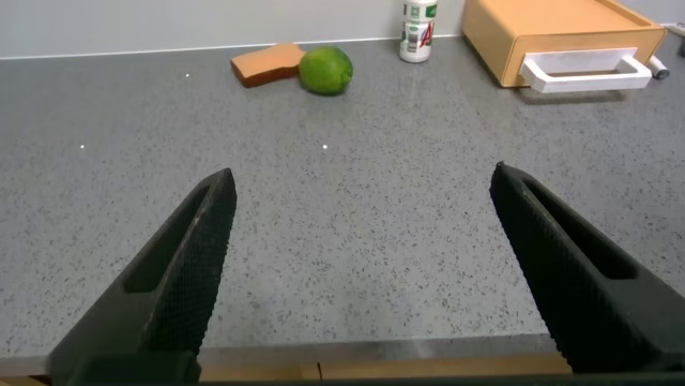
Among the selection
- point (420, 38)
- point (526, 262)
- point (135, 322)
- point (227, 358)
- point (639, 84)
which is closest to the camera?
point (135, 322)

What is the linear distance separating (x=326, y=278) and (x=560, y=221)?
0.225 meters

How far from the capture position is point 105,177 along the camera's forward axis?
398mm

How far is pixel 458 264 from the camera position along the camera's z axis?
0.300 m

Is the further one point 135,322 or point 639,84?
point 639,84

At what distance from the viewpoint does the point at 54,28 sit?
1.988 feet

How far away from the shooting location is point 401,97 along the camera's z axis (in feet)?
1.637

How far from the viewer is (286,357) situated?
10.24 inches

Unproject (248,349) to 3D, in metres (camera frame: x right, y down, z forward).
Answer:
(-0.065, 0.117, 0.257)

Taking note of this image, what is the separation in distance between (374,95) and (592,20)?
327 millimetres

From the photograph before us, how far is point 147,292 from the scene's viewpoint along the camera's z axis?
0.241 feet

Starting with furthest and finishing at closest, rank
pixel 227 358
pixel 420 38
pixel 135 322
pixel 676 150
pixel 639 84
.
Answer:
1. pixel 420 38
2. pixel 639 84
3. pixel 676 150
4. pixel 227 358
5. pixel 135 322

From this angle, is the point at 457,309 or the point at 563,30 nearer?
the point at 457,309

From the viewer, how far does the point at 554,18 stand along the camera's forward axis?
49.7cm

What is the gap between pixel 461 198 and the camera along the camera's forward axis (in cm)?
35.4

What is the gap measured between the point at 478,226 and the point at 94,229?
1.237 feet

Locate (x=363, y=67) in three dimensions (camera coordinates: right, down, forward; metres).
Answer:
(0.046, -0.206, 0.571)

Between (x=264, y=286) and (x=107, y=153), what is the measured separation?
0.294 metres

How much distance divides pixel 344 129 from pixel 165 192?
22.5 centimetres

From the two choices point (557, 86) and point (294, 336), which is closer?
point (294, 336)

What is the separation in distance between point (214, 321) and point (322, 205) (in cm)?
14.6

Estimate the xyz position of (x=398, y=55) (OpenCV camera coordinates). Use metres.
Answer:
(0.108, -0.235, 0.595)

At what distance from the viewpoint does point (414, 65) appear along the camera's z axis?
567 millimetres
